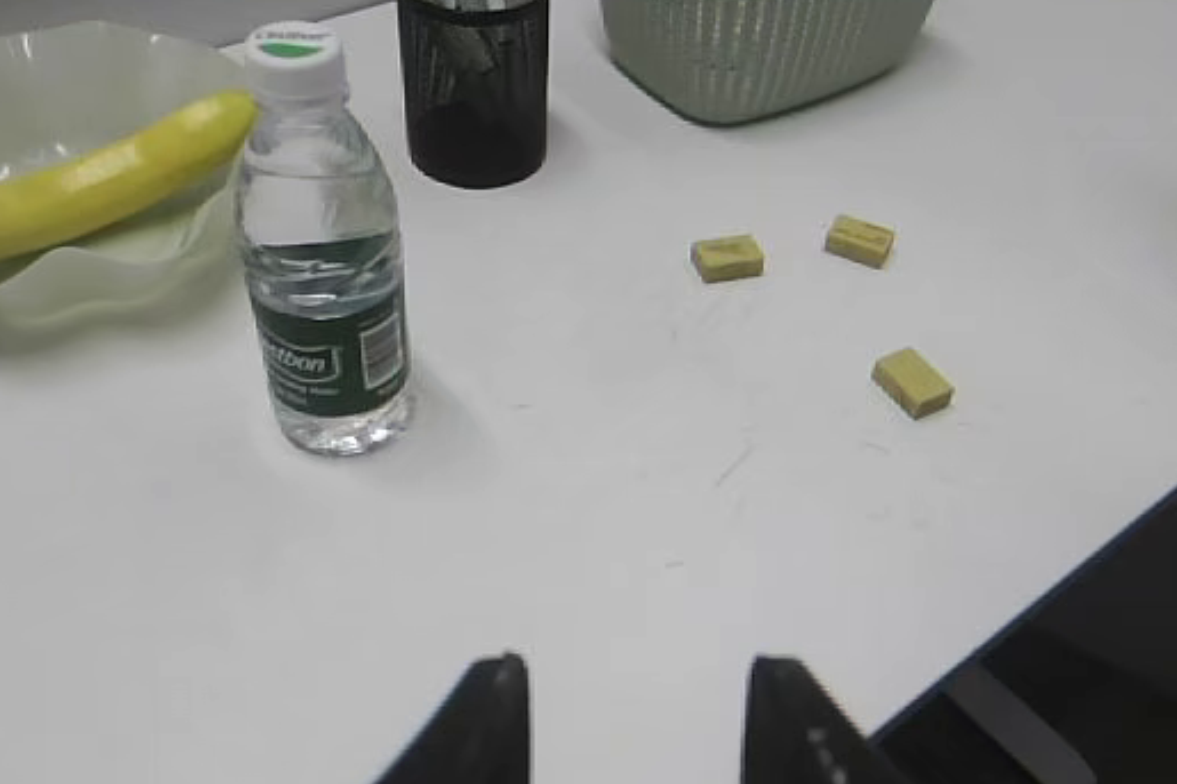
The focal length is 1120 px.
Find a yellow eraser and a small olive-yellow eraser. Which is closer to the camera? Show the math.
Yellow eraser: pixel (917, 387), depth ≈ 51.3 cm
Small olive-yellow eraser: pixel (855, 238), depth ≈ 58.7 cm
Depths: 51.3 < 58.7
Answer: yellow eraser
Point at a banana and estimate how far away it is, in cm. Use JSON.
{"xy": [44, 209], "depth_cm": 53.0}
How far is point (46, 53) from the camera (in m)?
0.594
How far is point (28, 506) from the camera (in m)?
0.448
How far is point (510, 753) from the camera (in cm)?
10.2
